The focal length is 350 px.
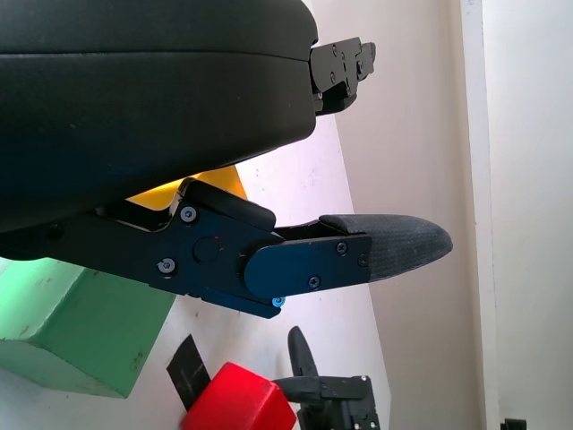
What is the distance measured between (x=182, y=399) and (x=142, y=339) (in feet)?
0.373

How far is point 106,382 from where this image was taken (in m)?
0.114

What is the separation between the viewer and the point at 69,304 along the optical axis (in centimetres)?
10.9

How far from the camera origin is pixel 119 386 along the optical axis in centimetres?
11.7

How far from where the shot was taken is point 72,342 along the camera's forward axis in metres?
0.107

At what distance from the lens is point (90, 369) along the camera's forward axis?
0.110 m

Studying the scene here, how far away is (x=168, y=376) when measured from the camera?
21.2 centimetres

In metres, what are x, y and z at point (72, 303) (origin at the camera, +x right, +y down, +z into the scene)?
(-0.067, 0.029, 0.110)

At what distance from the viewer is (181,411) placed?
21.6 cm

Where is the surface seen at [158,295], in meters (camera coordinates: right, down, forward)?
(-0.051, 0.033, 0.140)

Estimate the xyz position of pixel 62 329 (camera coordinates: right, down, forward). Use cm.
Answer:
(-6.8, 3.5, 10.5)

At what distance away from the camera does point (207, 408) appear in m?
0.215

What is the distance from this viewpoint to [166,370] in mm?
212
